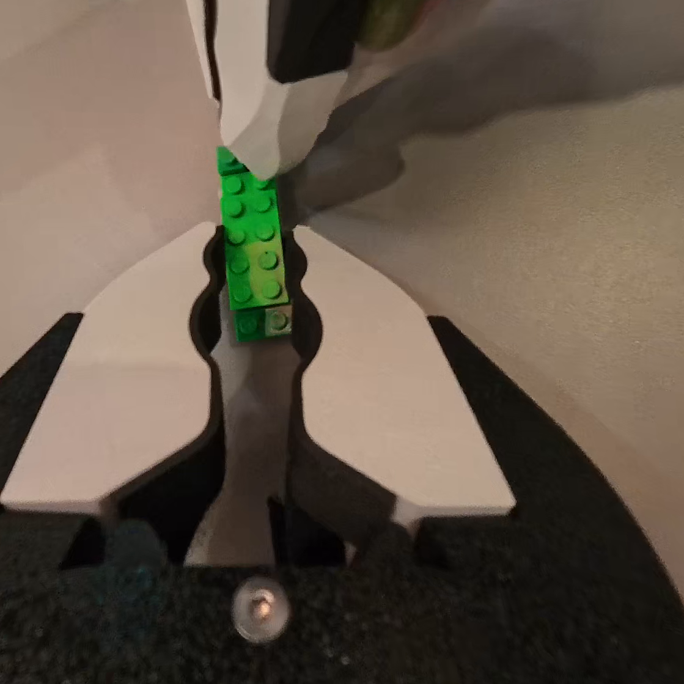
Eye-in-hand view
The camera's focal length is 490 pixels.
Guess how far pixel (2, 121) is from the lens. In inches, please. 5.7 inches
From where this photo was taken, how far away is pixel (395, 257), in inches? 5.7 inches
I want to know how far pixel (628, 260) is from the camera. In inches, please. 5.7 inches
Seen from the camera, which is farther off, pixel (191, 245) or pixel (133, 55)? pixel (133, 55)
